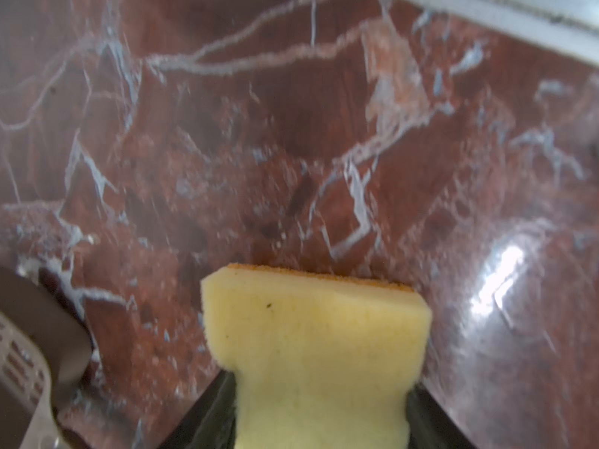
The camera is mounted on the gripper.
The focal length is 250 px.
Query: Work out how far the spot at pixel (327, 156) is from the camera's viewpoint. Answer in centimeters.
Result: 9.2 centimeters.
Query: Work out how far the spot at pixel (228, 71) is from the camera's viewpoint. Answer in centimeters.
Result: 9.9 centimeters.
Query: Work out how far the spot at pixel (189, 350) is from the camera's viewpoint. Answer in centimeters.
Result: 12.3 centimeters.
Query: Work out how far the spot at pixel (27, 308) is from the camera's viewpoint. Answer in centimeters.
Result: 13.0 centimeters.
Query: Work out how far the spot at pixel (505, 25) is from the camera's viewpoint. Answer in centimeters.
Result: 7.2 centimeters.
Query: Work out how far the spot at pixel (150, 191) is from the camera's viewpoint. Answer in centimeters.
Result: 11.8 centimeters.
